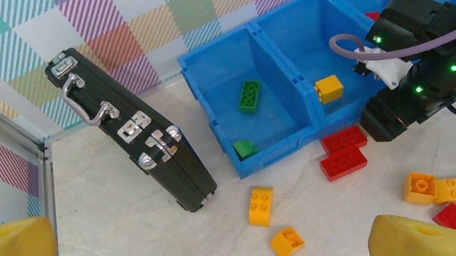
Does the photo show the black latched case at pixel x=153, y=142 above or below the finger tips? In the photo, the black latched case at pixel x=153, y=142 is above the finger tips.
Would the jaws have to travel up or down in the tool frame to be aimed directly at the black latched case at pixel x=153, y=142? Move down.
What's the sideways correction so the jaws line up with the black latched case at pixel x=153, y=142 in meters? About 0.065 meters left.
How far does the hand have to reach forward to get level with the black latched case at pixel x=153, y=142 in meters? 0.253 meters forward.
